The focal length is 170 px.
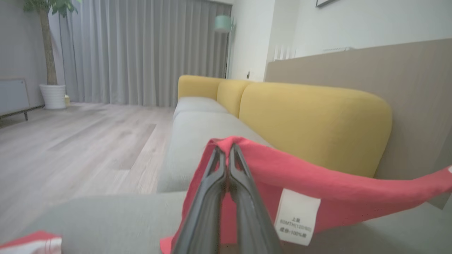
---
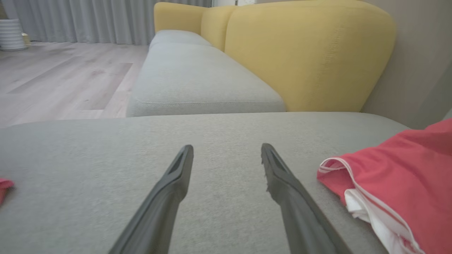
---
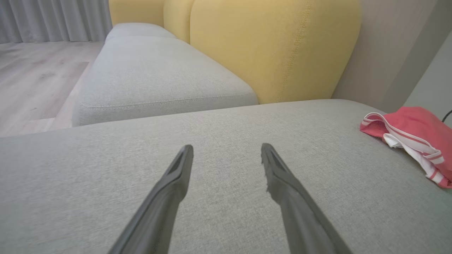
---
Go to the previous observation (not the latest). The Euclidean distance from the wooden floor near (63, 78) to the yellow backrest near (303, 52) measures 1.90 meters.
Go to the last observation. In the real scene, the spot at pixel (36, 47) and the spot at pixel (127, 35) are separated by 2.10 meters, point to point.
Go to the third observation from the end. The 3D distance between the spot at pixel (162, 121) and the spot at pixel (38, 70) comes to 1.98 meters.
